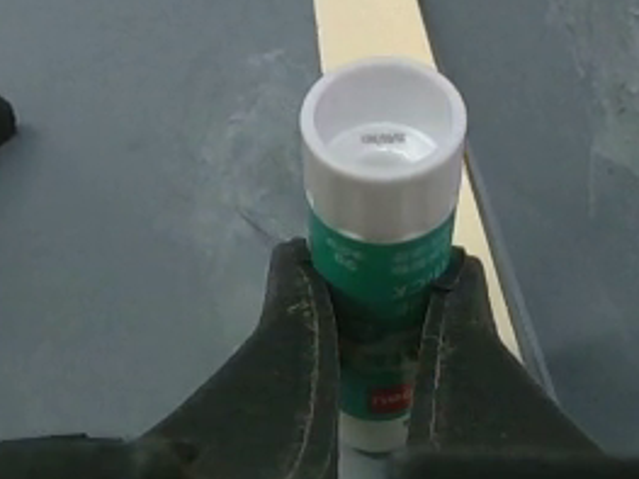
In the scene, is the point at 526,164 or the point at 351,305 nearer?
the point at 351,305

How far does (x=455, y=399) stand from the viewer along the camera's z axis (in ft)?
0.301

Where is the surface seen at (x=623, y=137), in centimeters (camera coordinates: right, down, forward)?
(5.4, -1.8, 16.3)

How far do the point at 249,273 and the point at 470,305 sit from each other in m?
0.076

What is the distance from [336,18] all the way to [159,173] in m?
0.052

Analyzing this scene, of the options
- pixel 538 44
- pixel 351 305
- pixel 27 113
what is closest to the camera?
pixel 351 305

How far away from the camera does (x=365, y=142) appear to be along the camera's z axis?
4.29 inches

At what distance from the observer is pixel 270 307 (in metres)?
0.121

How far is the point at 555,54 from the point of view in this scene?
178 mm

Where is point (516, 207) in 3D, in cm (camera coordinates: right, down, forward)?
(3.7, -0.6, 17.9)

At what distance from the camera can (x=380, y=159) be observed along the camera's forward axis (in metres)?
0.107

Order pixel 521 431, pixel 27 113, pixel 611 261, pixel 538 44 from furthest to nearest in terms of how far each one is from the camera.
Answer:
pixel 27 113, pixel 538 44, pixel 611 261, pixel 521 431

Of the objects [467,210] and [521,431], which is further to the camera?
[467,210]

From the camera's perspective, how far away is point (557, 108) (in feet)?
0.576

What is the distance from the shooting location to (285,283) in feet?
0.418

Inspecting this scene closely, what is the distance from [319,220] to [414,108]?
18 millimetres

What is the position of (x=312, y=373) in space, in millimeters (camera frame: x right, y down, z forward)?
(-1, 14, 100)

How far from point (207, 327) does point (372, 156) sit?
8.6cm

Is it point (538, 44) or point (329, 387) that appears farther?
point (538, 44)

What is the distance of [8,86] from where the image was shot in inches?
8.86

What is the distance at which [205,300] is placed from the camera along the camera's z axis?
18.8 cm

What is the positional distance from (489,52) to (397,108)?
8.8 centimetres

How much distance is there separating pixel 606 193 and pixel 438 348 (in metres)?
0.072
